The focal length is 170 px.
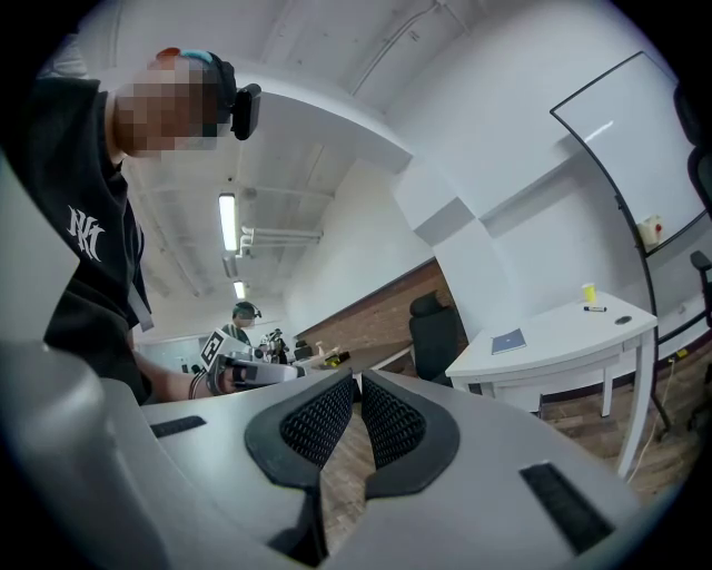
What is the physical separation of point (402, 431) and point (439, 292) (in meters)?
1.532

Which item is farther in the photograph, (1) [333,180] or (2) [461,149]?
(1) [333,180]

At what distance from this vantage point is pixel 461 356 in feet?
2.355

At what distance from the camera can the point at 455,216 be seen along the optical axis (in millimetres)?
991

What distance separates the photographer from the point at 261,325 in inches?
188.59

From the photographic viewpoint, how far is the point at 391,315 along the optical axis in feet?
6.333

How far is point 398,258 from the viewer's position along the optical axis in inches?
62.83

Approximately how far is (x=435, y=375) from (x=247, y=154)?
2.974 m

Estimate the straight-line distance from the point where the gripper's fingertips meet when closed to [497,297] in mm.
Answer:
1197

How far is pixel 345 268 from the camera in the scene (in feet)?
7.644

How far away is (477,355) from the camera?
0.638m

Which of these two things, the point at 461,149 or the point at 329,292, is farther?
the point at 329,292

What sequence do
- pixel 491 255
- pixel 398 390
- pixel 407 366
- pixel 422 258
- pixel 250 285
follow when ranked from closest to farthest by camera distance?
pixel 398 390, pixel 491 255, pixel 422 258, pixel 407 366, pixel 250 285

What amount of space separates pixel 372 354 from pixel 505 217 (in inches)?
66.70

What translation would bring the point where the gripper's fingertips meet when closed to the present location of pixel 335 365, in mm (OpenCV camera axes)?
(-230, 766, 1564)

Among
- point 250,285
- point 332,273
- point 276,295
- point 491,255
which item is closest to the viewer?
point 491,255

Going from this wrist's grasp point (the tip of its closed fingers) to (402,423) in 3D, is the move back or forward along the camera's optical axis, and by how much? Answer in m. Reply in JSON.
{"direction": "back", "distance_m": 0.037}

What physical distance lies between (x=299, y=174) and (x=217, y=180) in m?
1.136

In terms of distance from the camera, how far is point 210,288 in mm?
3889

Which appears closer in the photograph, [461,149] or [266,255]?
[461,149]

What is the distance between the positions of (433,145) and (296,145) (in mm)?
1511

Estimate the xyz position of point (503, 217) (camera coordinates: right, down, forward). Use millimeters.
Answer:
(1024, -495, 916)

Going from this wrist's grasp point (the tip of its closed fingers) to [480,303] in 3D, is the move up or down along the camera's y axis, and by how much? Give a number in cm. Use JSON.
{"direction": "down", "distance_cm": 5.2}

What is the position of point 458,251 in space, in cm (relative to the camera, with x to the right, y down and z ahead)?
(71.5, -26.1, 107.5)

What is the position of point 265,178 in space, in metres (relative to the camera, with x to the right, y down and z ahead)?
(-1.230, -1.453, 1.842)

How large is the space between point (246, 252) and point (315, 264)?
1.239 meters

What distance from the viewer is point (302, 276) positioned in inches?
146.49
